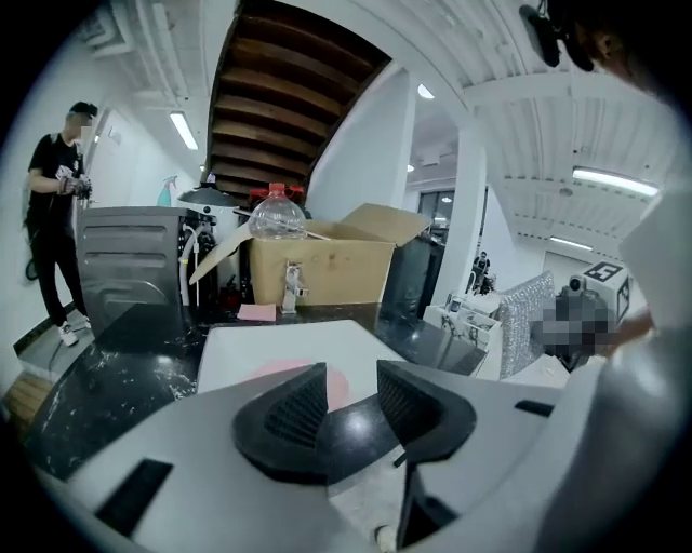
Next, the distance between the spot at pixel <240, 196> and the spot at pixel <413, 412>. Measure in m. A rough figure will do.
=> 2.67
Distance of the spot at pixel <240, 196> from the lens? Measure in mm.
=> 1887
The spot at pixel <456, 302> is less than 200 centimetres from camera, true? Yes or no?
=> yes
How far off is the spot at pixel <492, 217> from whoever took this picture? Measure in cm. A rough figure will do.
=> 390
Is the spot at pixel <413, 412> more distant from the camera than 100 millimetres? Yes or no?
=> no
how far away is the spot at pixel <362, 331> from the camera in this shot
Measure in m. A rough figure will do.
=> 0.49
